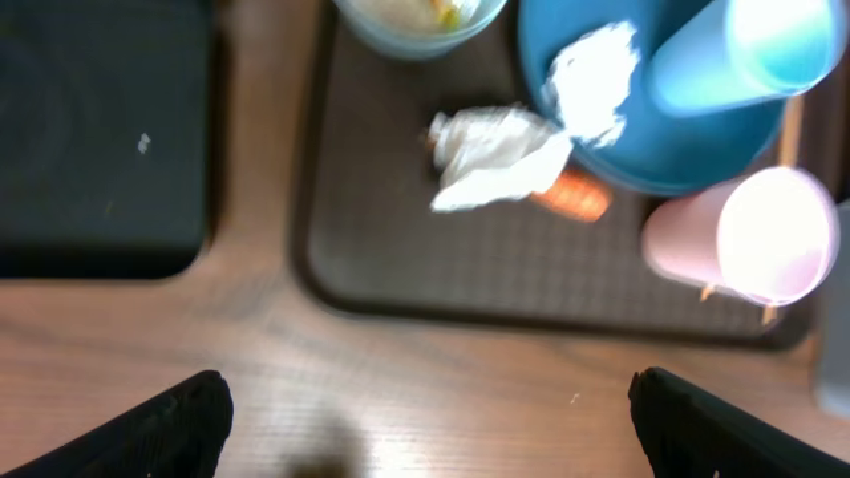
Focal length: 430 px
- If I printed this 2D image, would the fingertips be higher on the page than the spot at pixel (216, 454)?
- Yes.
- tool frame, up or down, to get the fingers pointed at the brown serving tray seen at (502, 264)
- In the tool frame, the vertical direction toward the brown serving tray seen at (502, 264) is down.
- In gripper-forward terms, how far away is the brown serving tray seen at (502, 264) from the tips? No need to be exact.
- The brown serving tray seen at (502, 264) is 0.19 m ahead.
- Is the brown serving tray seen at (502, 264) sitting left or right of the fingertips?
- From what I can see, right.
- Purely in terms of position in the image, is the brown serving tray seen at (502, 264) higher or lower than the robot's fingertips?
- In the image, the brown serving tray seen at (502, 264) appears higher than the robot's fingertips.
